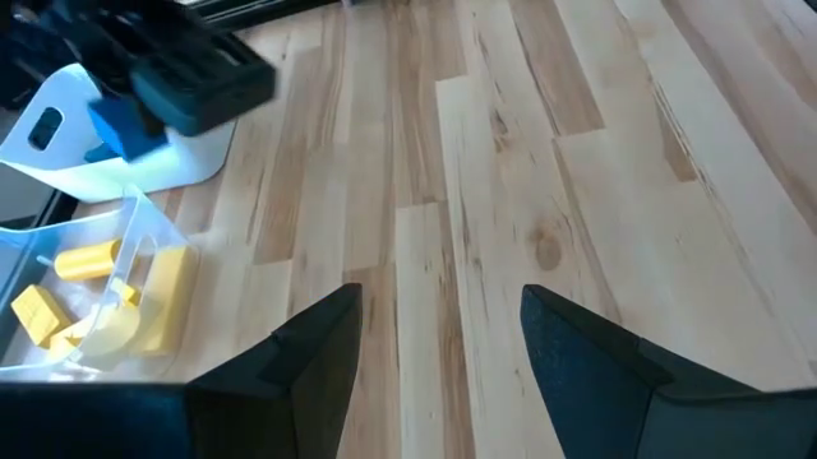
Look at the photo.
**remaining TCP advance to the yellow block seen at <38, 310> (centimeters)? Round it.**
22 centimetres

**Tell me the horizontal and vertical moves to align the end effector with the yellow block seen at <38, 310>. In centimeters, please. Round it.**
left by 34 centimetres, down by 13 centimetres

